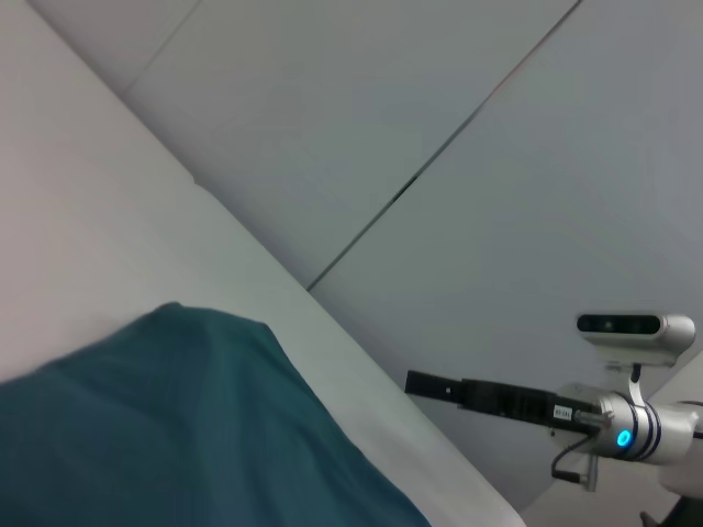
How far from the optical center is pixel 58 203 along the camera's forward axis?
1.723 ft

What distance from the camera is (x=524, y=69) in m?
0.825

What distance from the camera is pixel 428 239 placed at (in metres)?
0.863

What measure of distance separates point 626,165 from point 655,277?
137 millimetres

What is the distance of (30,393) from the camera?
30.9cm

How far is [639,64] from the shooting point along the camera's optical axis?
2.596 ft

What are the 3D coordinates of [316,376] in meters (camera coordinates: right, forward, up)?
(-0.026, 0.648, -0.105)

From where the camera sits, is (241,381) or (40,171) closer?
(241,381)

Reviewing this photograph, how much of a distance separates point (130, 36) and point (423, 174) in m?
0.464

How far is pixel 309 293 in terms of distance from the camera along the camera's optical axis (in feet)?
2.822

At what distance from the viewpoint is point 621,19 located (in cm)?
79.4

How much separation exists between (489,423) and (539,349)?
0.373 ft

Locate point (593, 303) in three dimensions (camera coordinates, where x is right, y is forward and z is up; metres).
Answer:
(0.303, 0.817, -0.043)

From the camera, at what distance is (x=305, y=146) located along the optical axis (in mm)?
899

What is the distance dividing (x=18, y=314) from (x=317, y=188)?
22.04 inches

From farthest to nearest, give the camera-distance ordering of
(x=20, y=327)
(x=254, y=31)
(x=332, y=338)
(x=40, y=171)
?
1. (x=254, y=31)
2. (x=332, y=338)
3. (x=40, y=171)
4. (x=20, y=327)

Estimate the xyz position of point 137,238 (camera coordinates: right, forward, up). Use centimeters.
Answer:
(-18.0, 58.7, 2.6)

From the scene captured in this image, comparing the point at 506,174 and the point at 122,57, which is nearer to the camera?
the point at 506,174

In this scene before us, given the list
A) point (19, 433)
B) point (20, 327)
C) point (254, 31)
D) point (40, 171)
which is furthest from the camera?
point (254, 31)

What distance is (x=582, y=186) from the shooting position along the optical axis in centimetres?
81.4

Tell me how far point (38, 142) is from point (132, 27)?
42.7 centimetres

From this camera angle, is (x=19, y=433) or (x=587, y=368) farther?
(x=587, y=368)

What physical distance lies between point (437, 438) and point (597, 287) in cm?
26.6
